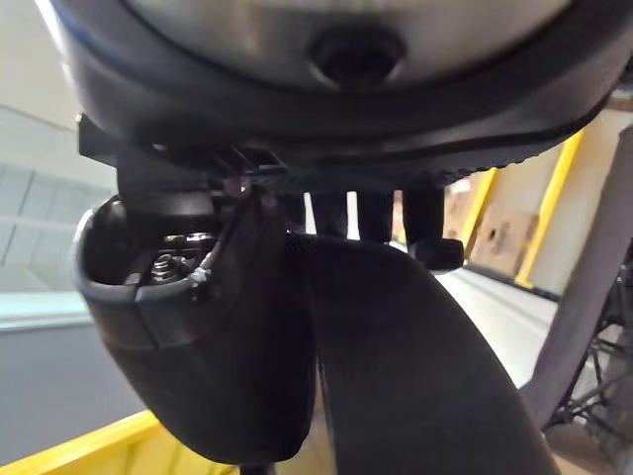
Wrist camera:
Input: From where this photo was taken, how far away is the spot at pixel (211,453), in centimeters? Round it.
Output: around 8cm
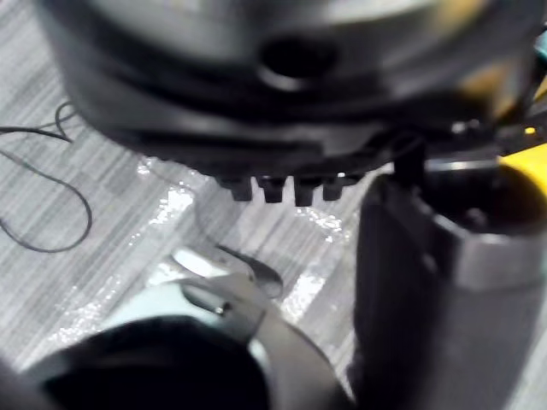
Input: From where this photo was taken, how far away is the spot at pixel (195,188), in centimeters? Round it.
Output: around 59cm
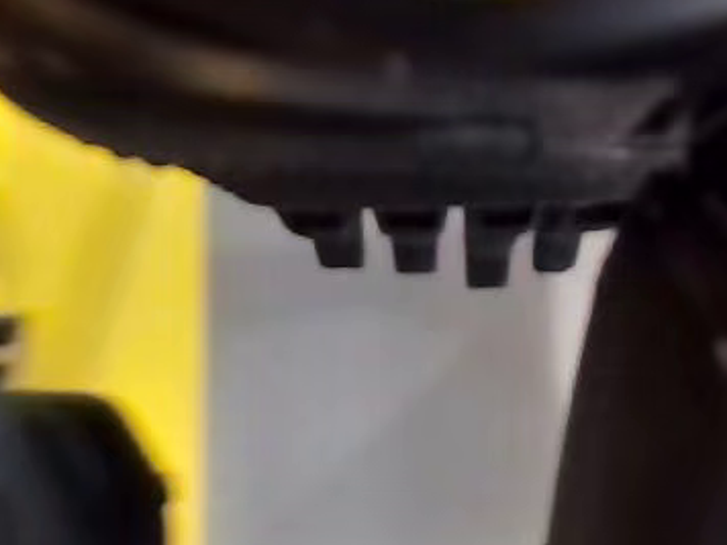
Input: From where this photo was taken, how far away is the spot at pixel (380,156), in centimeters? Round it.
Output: around 6cm
